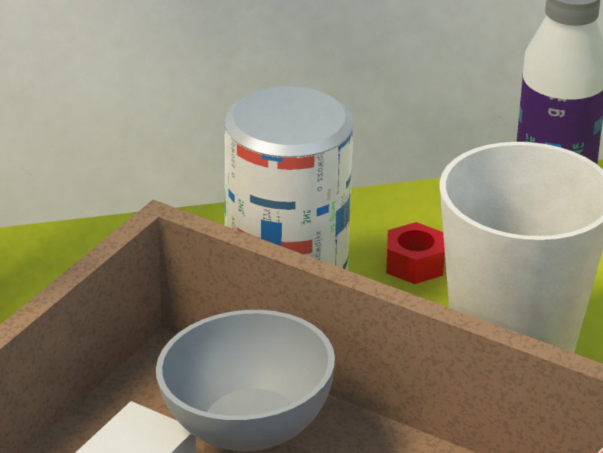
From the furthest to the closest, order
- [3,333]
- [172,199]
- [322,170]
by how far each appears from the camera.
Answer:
[172,199], [322,170], [3,333]

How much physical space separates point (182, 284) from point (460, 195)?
15.3 centimetres

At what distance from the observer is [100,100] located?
4.762ft

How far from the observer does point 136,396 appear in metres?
1.017

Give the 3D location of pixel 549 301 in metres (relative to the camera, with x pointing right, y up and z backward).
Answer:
(0.123, -0.037, -0.984)

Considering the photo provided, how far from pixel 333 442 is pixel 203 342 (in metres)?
0.083

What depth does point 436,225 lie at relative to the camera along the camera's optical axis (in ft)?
3.789

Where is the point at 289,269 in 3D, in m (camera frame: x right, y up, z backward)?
(-0.006, -0.021, -0.993)

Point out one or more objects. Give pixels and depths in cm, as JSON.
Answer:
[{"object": "bottle", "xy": [564, 80], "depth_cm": 111.0}, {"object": "bowl", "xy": [246, 377], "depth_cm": 98.5}]

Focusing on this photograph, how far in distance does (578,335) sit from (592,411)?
0.331ft

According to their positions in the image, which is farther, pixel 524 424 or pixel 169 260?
pixel 169 260

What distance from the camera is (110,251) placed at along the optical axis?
0.998 metres

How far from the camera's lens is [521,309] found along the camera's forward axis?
0.986 m

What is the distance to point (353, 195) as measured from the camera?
1.179m

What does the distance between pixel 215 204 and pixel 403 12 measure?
13.99 inches

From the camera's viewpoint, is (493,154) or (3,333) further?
(493,154)

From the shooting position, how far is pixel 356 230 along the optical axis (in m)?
1.149

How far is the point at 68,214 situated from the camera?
4.924 ft
